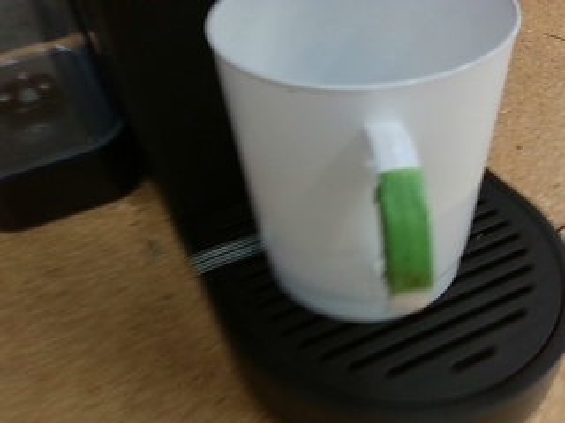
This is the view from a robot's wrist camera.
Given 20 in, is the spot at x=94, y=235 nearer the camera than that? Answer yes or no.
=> Yes.
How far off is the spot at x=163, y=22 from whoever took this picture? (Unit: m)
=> 0.155 m.
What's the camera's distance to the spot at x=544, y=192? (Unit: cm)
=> 24.1 cm.
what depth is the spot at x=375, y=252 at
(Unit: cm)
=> 14.0 cm.
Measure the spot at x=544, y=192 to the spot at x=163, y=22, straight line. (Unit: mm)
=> 177 mm.
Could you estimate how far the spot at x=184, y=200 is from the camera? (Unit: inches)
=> 7.8 in.
